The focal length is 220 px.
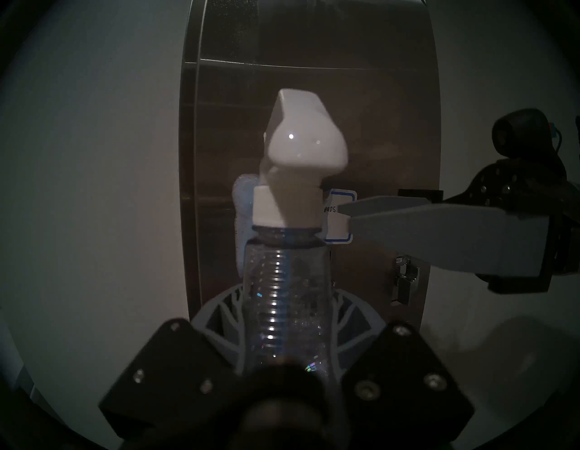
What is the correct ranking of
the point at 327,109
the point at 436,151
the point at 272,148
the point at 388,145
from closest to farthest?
the point at 272,148 < the point at 327,109 < the point at 388,145 < the point at 436,151

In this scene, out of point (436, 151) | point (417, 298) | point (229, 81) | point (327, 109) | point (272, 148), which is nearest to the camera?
point (272, 148)

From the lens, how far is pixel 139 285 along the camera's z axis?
22.3 centimetres

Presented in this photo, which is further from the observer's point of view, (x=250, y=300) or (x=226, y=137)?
(x=226, y=137)

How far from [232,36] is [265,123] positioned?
85mm

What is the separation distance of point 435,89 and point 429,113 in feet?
0.128

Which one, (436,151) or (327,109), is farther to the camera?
(436,151)

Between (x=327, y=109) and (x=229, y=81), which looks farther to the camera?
(x=327, y=109)

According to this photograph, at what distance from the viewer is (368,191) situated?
244 millimetres

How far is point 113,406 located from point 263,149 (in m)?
0.195

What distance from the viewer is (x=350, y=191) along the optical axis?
23.5cm

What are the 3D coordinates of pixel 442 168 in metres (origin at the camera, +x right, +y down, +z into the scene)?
(0.266, -0.099, 0.355)

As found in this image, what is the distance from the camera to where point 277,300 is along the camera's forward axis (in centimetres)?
9.0

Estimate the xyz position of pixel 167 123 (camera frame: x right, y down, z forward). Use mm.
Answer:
(-126, -105, 211)

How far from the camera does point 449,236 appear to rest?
0.272 ft

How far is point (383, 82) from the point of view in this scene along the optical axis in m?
0.230

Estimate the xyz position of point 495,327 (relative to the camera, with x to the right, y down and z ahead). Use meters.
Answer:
(0.540, 0.266, 0.467)

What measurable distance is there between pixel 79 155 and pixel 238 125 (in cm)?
17.0

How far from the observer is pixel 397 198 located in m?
0.182

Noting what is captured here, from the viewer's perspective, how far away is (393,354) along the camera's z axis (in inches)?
2.54

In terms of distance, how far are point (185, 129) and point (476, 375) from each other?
0.823 metres

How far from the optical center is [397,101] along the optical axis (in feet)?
0.786

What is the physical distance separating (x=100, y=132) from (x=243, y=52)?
16.3cm
